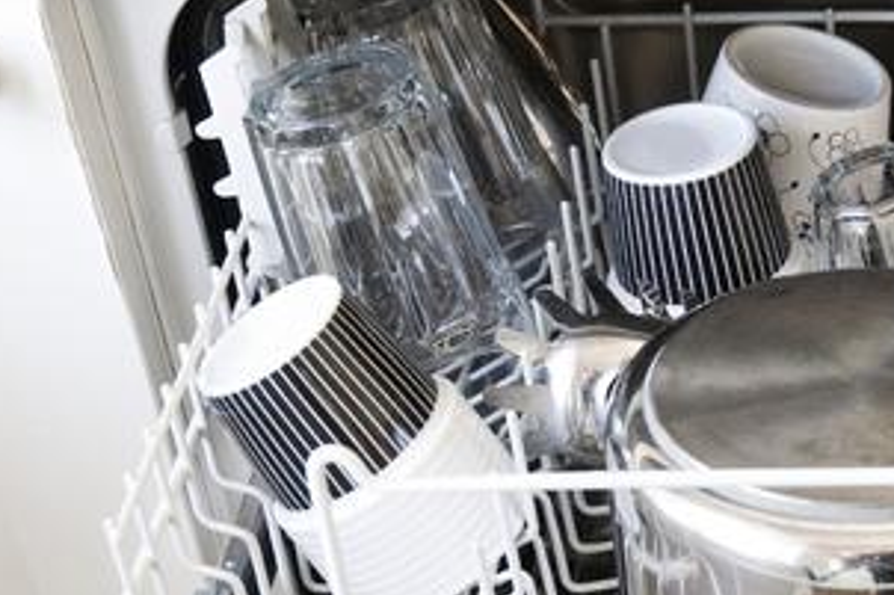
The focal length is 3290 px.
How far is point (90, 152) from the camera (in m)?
1.16
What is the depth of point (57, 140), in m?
1.15
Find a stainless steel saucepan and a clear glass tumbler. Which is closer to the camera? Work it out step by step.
Stainless steel saucepan: at (862, 537), depth ≈ 102.7 cm
Clear glass tumbler: at (380, 199), depth ≈ 118.9 cm
Depths: 102.7 < 118.9
Closer: stainless steel saucepan
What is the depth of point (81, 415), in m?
1.20
